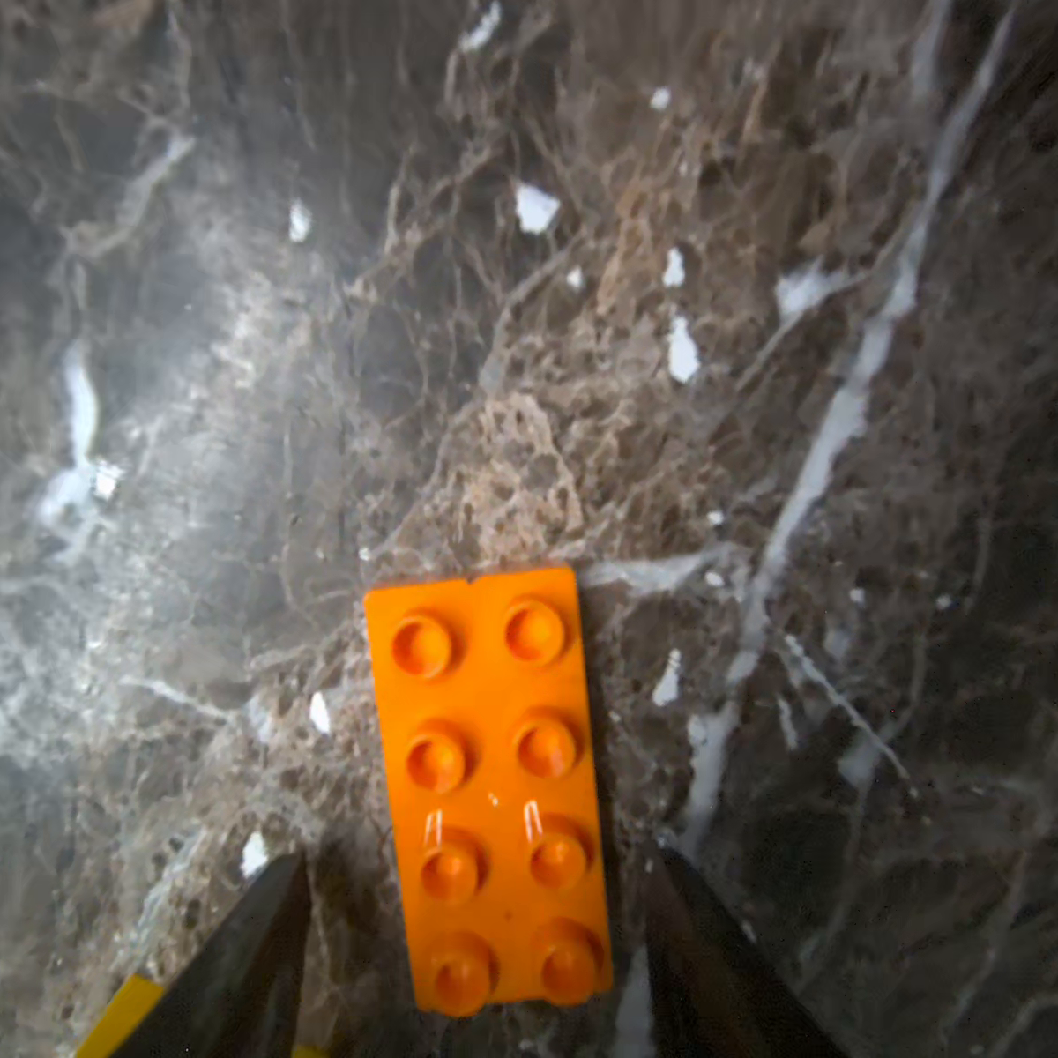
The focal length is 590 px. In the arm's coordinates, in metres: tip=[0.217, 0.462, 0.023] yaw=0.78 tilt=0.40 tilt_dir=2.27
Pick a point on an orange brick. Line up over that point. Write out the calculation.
Orange brick: at (476, 648)
Where the gripper would land: (469, 882)
Gap right in the image ≈ 0.001 m
Gap up in the image ≈ 0.037 m
Image right, in the arm's axes = (cos(yaw), sin(yaw)) = (cos(0.78), sin(0.78)) = (0.711, 0.703)
Image up, in the arm's axes = (-sin(yaw), cos(yaw)) = (-0.703, 0.711)
Move = gap right × image right + gap up × image up = 0.001 × (0.711, 0.703) + 0.037 × (-0.703, 0.711) = (-0.025, 0.027) m
New position = tip + move = (0.217, 0.462) + (-0.025, 0.027) = (0.192, 0.489) m
Length of the move = √((-0.025)² + 0.027²) = 0.037 m
Lined up before the move (within 0.02 m)? 0.037 ≥ 0.02, so no
